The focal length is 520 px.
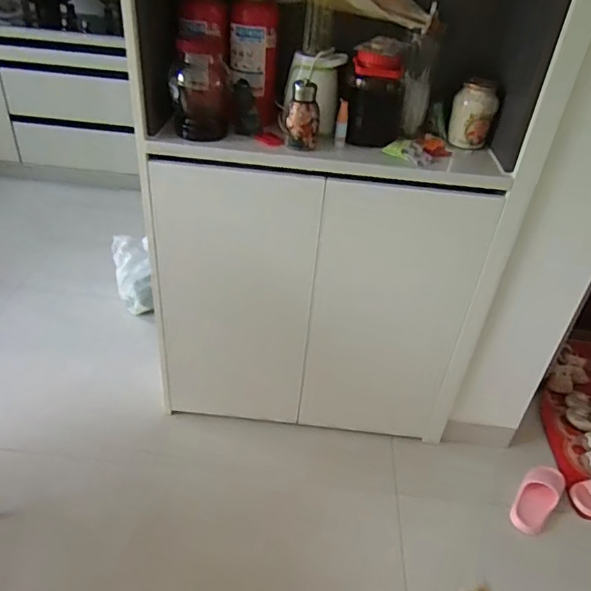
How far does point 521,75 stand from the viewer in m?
1.084

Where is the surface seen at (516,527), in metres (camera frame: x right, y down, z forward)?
(0.598, 0.628, 1.409)

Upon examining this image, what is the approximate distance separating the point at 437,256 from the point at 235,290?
52.2 centimetres

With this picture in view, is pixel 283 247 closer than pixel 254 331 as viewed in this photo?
Yes

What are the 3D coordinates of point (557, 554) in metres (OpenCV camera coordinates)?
(0.701, 0.693, 1.395)

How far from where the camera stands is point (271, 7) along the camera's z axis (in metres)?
1.206

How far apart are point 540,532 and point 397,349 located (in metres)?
0.617

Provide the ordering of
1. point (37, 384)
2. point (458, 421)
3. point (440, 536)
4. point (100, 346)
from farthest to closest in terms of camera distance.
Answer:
point (100, 346)
point (37, 384)
point (458, 421)
point (440, 536)

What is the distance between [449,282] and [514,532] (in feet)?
2.307

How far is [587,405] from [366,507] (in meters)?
0.816

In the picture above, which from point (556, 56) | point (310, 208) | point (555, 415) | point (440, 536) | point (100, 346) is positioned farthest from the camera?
point (100, 346)

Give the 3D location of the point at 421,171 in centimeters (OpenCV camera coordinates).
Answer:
(28.4, -28.0, 117.2)

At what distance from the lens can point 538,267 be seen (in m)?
1.277

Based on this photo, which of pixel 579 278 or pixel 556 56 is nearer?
pixel 556 56

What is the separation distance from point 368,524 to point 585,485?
2.095ft

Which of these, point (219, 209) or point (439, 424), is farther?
point (439, 424)

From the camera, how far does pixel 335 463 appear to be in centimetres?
152.5

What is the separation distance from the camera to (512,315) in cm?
134.6

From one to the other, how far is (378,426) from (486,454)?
0.330m

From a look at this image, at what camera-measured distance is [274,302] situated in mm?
1353

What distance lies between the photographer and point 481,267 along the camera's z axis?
127.1cm

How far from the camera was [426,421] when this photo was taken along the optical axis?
1.561 m

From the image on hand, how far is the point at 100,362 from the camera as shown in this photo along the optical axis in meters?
2.403
